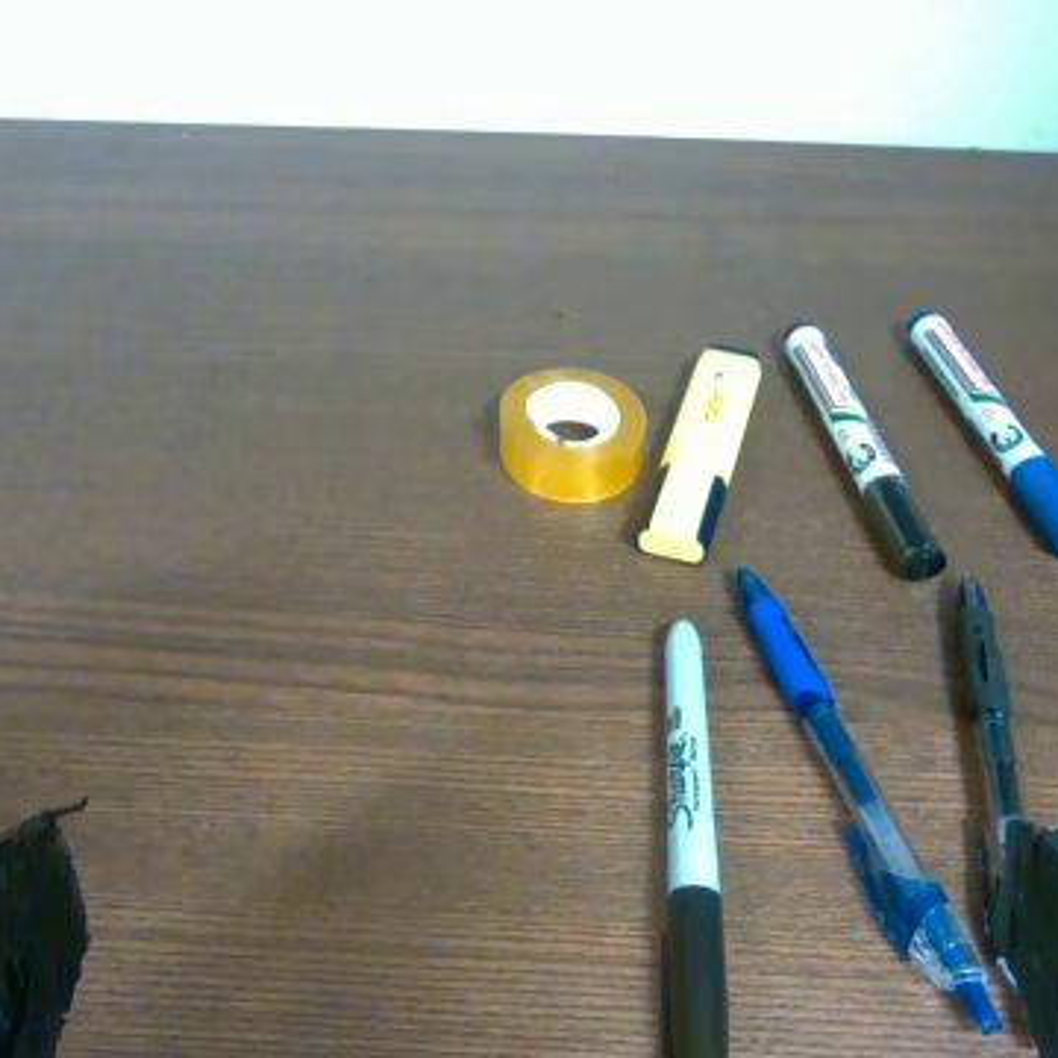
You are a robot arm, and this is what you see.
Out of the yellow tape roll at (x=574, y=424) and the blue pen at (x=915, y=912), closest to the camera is the blue pen.
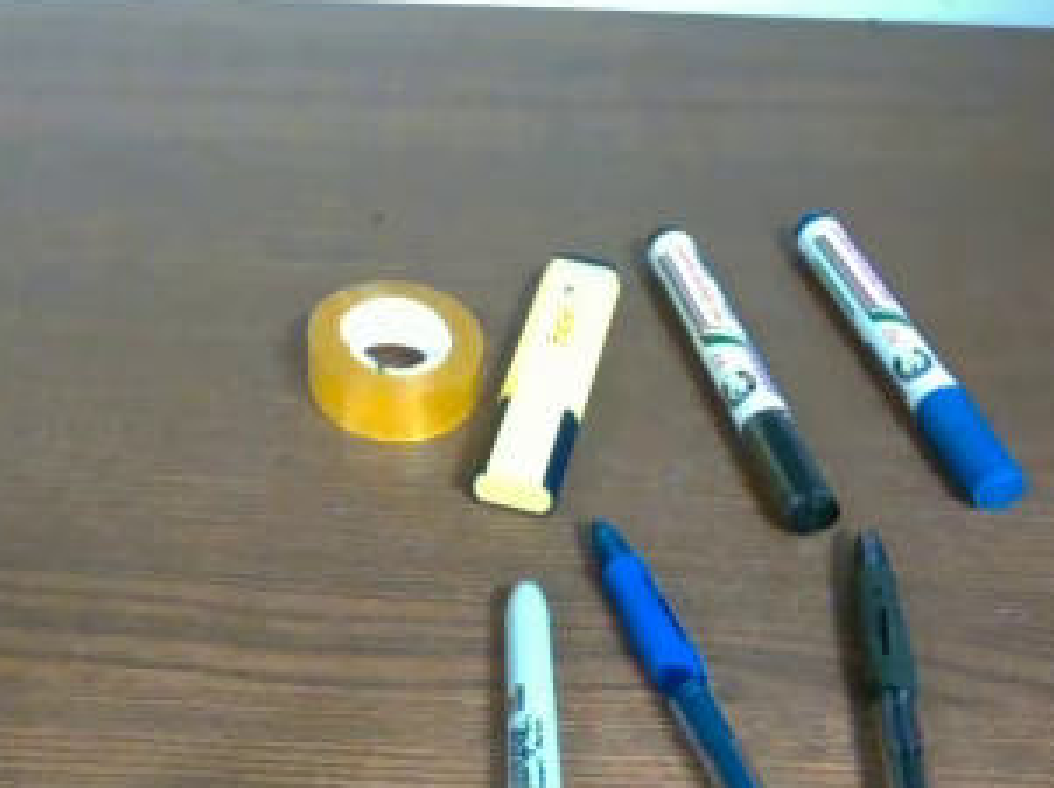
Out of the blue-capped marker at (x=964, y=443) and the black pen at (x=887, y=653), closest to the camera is the black pen.
